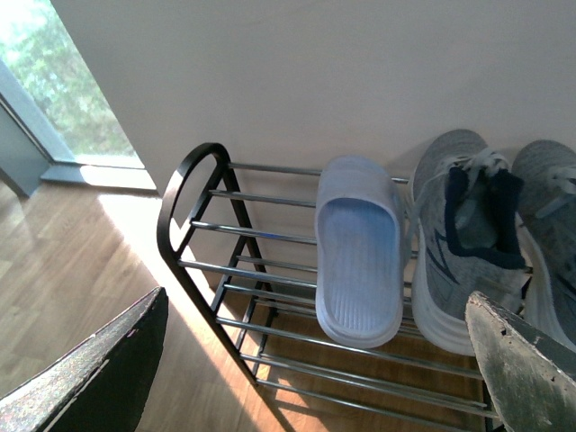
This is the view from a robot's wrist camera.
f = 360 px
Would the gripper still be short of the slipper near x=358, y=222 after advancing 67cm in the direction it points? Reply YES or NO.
NO
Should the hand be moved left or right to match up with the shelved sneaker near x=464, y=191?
Right, I think.
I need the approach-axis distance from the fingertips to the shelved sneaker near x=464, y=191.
Still 21cm.
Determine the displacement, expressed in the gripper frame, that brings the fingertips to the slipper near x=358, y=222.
You'd move 7cm right, 14cm down and 28cm forward.
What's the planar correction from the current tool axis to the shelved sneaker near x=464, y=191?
Shift 15cm right and 7cm down.
